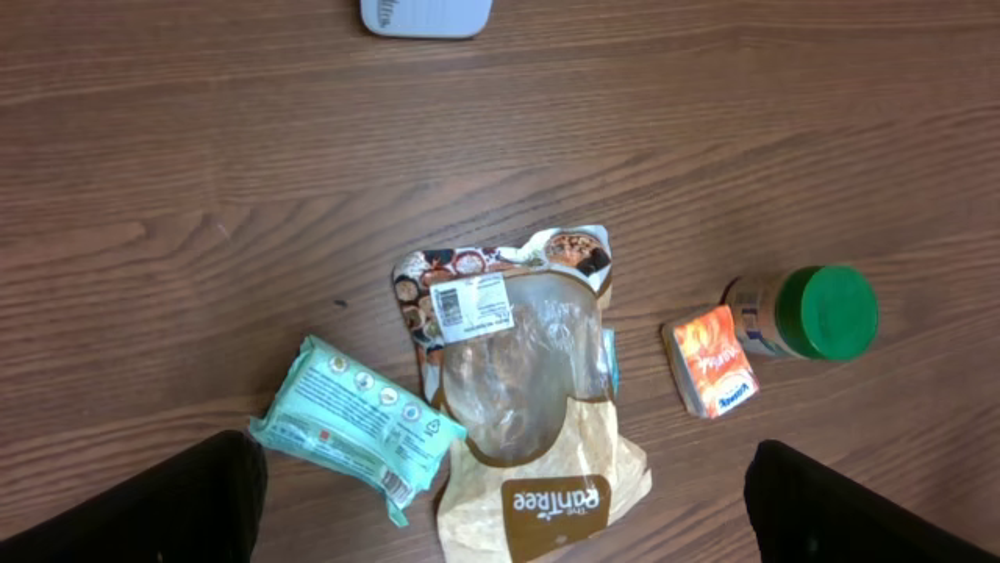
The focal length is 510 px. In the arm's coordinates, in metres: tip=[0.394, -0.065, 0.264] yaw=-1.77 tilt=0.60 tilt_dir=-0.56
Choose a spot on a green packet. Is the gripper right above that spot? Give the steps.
Green packet: at (346, 421)
Where the gripper would land: (408, 366)
Error right in the picture ≈ -0.040 m
Error up in the picture ≈ -0.034 m
Picture right, in the arm's axes = (cos(yaw), sin(yaw)) = (cos(-1.77), sin(-1.77)) = (-0.198, -0.980)
Picture up, in the arm's axes = (-sin(yaw), cos(yaw)) = (0.980, -0.198)
Move = error right × picture right + error up × picture up = -0.040 × (-0.198, -0.980) + (-0.034) × (0.980, -0.198) = (-0.025, 0.046) m
Target = tip + move = (0.394, -0.065) + (-0.025, 0.046) = (0.369, -0.019) m
Distance to move = √((-0.025)² + 0.046²) = 0.052 m
Lined up (within 0.02 m)? 0.052 ≥ 0.02, so no
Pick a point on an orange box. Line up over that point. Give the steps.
Orange box: at (713, 374)
Where the gripper would land: (408, 366)
Error right in the picture ≈ 0.225 m
Error up in the picture ≈ -0.006 m
Picture right, in the arm's axes = (cos(yaw), sin(yaw)) = (cos(-1.77), sin(-1.77)) = (-0.198, -0.980)
Picture up, in the arm's axes = (-sin(yaw), cos(yaw)) = (0.980, -0.198)
Move = error right × picture right + error up × picture up = 0.225 × (-0.198, -0.980) + (-0.006) × (0.980, -0.198) = (-0.050, -0.219) m
Target = tip + move = (0.394, -0.065) + (-0.050, -0.219) = (0.344, -0.284) m
Distance to move = √((-0.050)² + (-0.219)²) = 0.225 m
Lined up before the move (within 0.02 m)? 0.225 ≥ 0.02, so no
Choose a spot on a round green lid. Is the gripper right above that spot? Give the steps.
Round green lid: at (828, 302)
Where the gripper would land: (408, 366)
Error right in the picture ≈ 0.275 m
Error up in the picture ≈ 0.047 m
Picture right, in the arm's axes = (cos(yaw), sin(yaw)) = (cos(-1.77), sin(-1.77)) = (-0.198, -0.980)
Picture up, in the arm's axes = (-sin(yaw), cos(yaw)) = (0.980, -0.198)
Move = error right × picture right + error up × picture up = 0.275 × (-0.198, -0.980) + 0.047 × (0.980, -0.198) = (-0.008, -0.279) m
Target = tip + move = (0.394, -0.065) + (-0.008, -0.279) = (0.386, -0.344) m
Distance to move = √((-0.008)² + (-0.279)²) = 0.279 m
Lined up (within 0.02 m)? 0.279 ≥ 0.02, so no
